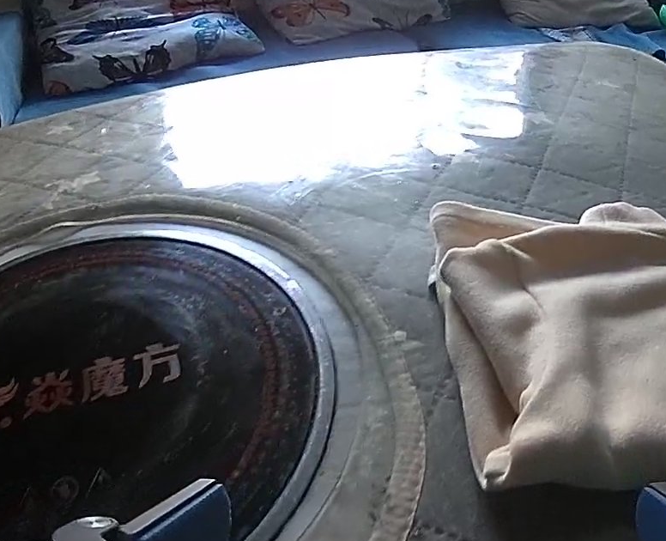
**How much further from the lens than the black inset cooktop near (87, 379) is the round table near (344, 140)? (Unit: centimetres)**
approximately 17.0 cm

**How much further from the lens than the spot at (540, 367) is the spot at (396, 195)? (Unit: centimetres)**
approximately 16.3 cm

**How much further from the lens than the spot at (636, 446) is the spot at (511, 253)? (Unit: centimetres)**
approximately 8.8 cm

